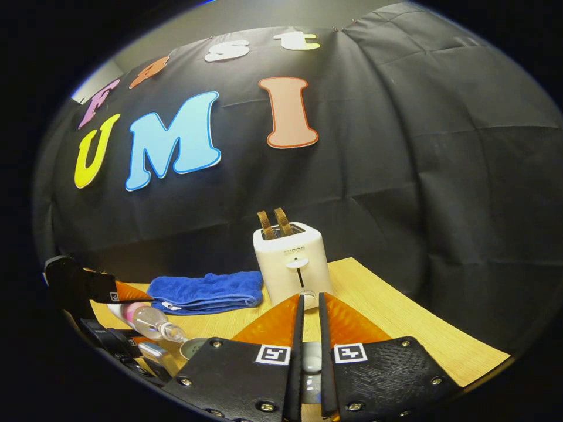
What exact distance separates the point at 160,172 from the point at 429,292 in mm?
865

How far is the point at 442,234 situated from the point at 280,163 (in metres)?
0.485

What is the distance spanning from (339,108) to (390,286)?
0.610m

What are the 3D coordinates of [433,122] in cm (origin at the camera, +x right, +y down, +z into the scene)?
(38.3, -27.2, 31.6)

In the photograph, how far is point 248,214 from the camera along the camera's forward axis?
50.7cm

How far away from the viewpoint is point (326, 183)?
53.4 centimetres

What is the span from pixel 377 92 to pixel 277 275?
670mm

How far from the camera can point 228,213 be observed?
49.6cm

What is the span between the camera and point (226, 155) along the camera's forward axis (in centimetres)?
48.3

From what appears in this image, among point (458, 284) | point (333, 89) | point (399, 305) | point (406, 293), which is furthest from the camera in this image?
point (333, 89)

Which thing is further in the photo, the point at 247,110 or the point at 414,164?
the point at 247,110

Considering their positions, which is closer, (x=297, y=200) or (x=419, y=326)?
(x=419, y=326)

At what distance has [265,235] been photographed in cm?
36.5

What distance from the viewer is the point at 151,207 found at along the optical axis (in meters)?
0.459

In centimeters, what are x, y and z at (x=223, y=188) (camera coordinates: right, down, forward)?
(-15.7, -6.9, 48.8)

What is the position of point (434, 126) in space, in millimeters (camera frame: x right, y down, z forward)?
(383, -258, 317)

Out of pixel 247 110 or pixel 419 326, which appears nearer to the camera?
pixel 419 326

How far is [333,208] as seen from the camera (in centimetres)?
53.9

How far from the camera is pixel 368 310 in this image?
0.827 feet

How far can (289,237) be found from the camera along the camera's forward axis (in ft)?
1.028

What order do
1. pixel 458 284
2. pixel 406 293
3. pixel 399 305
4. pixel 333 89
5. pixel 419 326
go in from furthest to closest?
pixel 333 89, pixel 406 293, pixel 458 284, pixel 399 305, pixel 419 326

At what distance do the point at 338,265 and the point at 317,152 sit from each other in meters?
0.381

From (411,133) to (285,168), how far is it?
0.375 metres
